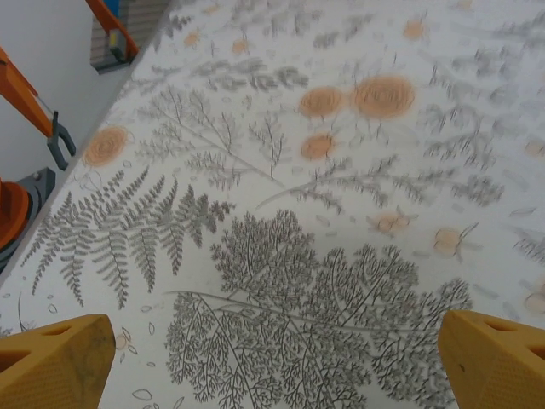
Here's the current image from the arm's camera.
I wonder if the spot at 541,224 is further away from the camera than the spot at 239,198.
[A] Yes
[B] No
B
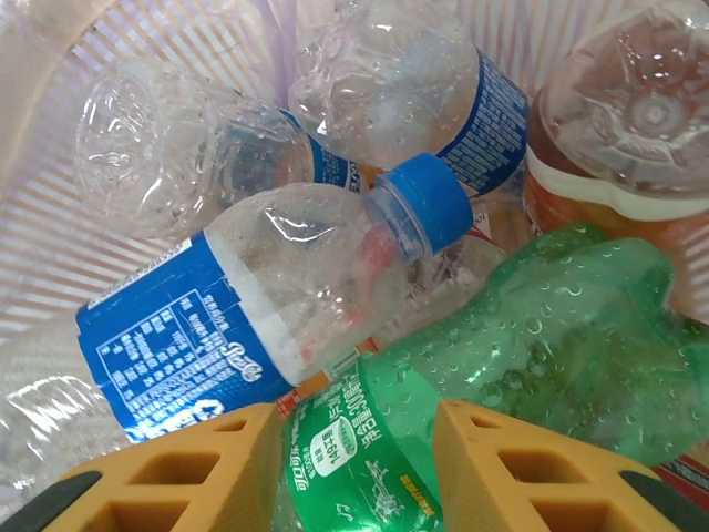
I wonder if the spot at 360,495 is further away from the camera than the spot at 233,159.
[A] No
[B] Yes
A
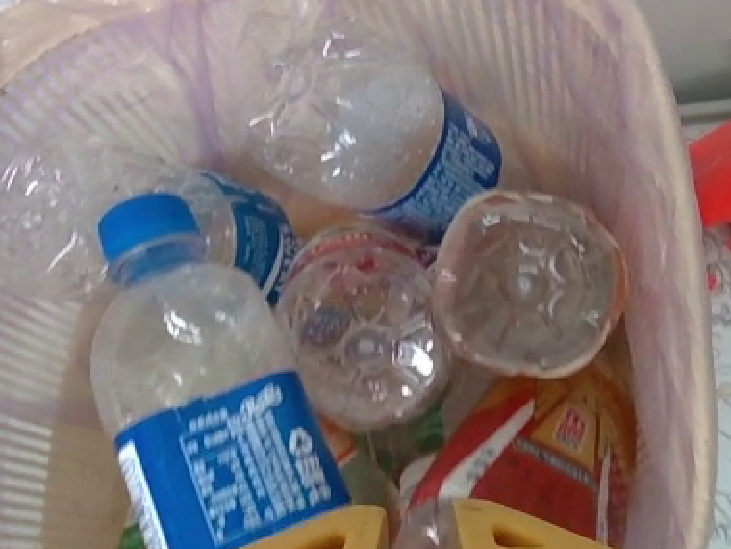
I wonder if the spot at 404,278 is further away from the camera than the spot at 37,534.
[A] No
[B] Yes
A
